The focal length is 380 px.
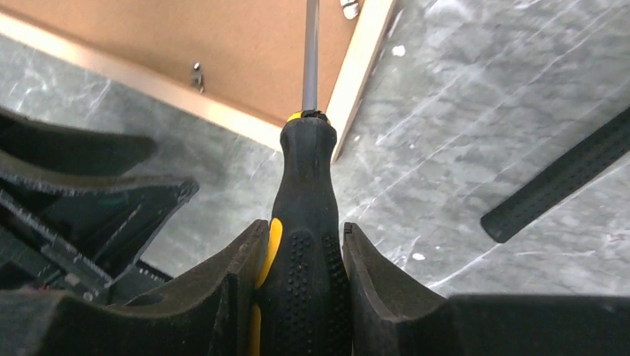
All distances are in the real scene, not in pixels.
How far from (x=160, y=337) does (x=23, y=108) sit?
1.223 ft

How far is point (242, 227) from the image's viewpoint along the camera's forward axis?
310 millimetres

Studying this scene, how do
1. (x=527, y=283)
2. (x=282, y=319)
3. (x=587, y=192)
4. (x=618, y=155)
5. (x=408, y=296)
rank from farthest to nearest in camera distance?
1. (x=527, y=283)
2. (x=587, y=192)
3. (x=618, y=155)
4. (x=282, y=319)
5. (x=408, y=296)

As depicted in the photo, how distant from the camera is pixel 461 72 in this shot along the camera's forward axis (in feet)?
0.743

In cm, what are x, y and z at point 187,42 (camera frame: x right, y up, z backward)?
(-8.6, 9.1, -25.8)

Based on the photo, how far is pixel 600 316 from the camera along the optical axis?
0.031 metres

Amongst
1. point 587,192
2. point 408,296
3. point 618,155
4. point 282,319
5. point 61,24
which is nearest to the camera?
point 408,296

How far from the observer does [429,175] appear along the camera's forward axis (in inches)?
9.96

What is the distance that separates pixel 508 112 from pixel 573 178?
52mm

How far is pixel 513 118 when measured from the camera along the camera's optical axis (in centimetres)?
22.7

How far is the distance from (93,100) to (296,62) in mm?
179

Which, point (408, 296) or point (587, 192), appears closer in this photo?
point (408, 296)

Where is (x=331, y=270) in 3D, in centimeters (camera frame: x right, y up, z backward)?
(0.4, -2.5, -10.5)

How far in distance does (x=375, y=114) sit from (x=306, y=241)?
6.21 inches

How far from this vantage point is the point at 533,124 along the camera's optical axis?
0.737ft

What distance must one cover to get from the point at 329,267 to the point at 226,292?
0.032m

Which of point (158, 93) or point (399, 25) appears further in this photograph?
point (158, 93)

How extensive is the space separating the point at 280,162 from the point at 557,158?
0.589ft

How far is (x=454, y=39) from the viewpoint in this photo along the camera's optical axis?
0.727 feet

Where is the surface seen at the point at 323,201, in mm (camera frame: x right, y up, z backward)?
(3, -7, -119)

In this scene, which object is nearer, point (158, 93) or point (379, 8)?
point (379, 8)

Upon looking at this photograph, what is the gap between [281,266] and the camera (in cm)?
10.6

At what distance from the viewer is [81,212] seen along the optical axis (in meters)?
0.205
